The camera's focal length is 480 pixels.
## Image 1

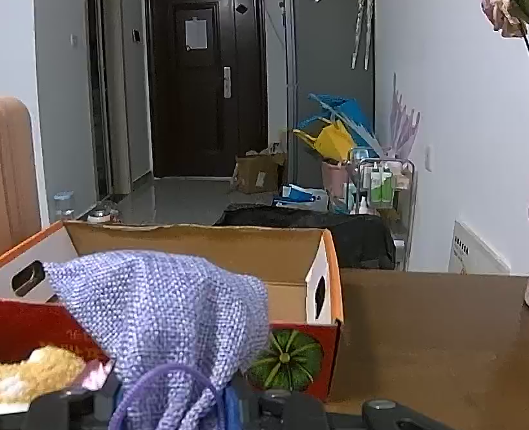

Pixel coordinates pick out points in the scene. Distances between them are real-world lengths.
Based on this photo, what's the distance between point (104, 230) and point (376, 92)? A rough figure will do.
About 9 feet.
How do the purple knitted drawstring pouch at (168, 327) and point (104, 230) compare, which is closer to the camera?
The purple knitted drawstring pouch at (168, 327).
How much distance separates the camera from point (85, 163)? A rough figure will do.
About 11 feet.
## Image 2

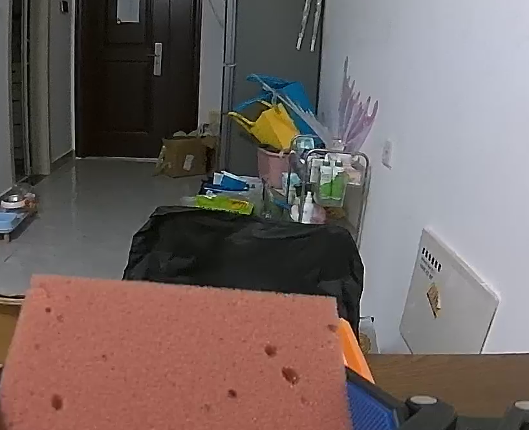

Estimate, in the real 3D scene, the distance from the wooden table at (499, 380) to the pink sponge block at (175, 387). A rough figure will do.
About 1 foot.
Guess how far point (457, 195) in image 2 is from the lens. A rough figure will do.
About 4 feet.
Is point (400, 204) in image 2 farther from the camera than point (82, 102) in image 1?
No.
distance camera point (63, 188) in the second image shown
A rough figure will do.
About 11 feet.
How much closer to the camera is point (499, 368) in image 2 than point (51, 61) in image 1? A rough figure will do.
8 feet.
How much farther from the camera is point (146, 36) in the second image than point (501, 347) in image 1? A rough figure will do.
12 feet.
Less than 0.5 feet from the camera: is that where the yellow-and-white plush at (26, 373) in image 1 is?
No.
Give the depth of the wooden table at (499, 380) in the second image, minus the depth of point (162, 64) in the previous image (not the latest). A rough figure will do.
-14 feet.
